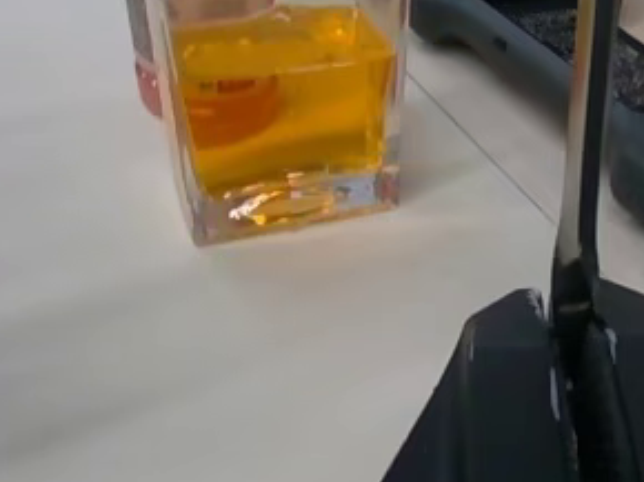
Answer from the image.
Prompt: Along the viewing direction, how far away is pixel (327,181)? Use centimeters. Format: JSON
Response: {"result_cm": 36.4}

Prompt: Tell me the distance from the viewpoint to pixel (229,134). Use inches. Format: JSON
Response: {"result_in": 13.3}

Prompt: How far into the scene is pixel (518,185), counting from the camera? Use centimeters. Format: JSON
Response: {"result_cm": 40.0}

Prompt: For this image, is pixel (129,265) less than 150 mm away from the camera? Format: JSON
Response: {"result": false}

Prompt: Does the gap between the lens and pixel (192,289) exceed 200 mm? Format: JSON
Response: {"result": true}

